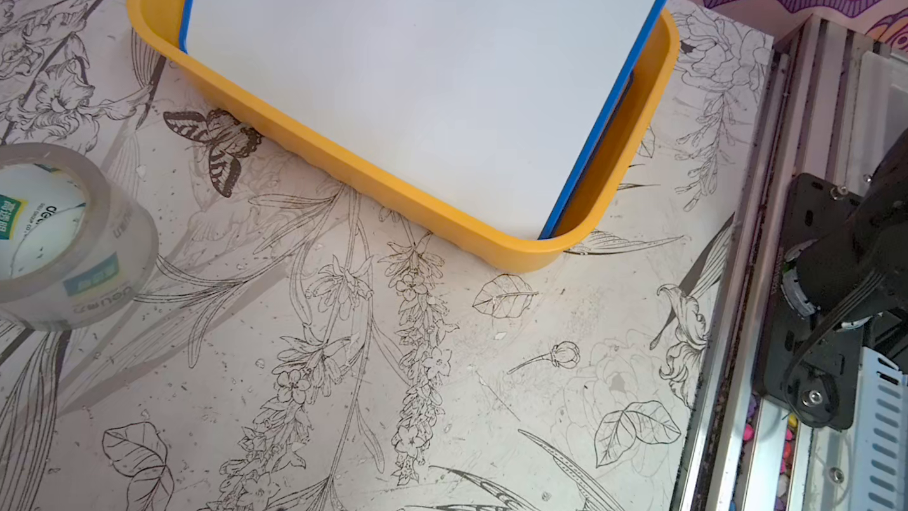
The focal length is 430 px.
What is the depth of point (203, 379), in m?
0.280
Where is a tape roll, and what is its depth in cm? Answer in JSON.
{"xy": [32, 245], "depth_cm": 29.4}
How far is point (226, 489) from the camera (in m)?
0.261
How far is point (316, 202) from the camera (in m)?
0.330
